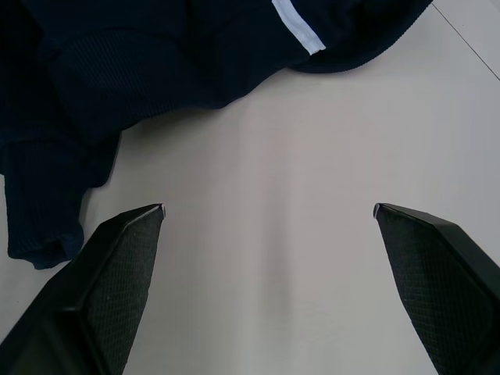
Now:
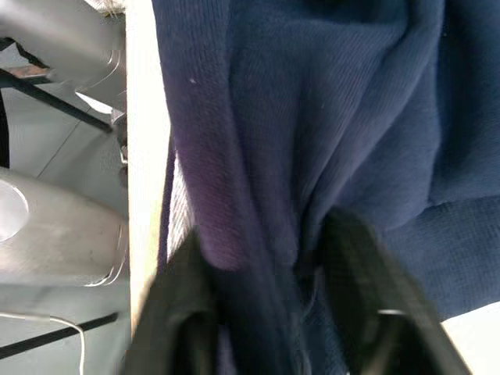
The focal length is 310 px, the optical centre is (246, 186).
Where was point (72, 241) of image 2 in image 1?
out of view
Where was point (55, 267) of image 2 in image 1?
out of view
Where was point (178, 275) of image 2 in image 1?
on the gripper
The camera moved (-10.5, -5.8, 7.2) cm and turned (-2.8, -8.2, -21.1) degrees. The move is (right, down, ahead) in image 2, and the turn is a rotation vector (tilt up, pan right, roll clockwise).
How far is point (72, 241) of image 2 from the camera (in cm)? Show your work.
In image 1: out of view, so can't triangulate
Depth ≈ 29.8 cm
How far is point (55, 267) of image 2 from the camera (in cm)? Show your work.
In image 1: out of view, so can't triangulate
Depth ≈ 29.1 cm
